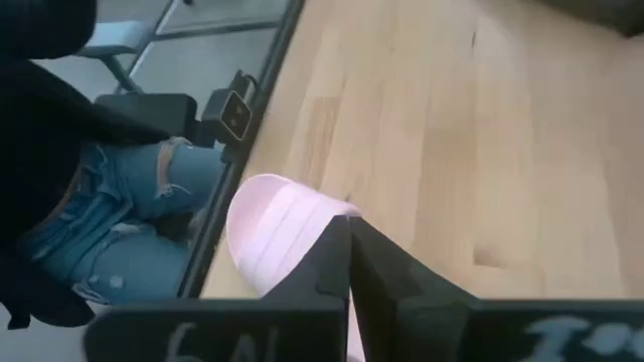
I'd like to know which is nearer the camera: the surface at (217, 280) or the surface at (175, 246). the surface at (217, 280)
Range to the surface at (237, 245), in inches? approximately 10.8 inches
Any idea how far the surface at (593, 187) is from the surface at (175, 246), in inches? approximately 23.5 inches
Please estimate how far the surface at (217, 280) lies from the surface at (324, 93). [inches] approximately 9.0 inches
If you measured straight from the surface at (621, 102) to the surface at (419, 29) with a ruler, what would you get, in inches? approximately 8.1 inches
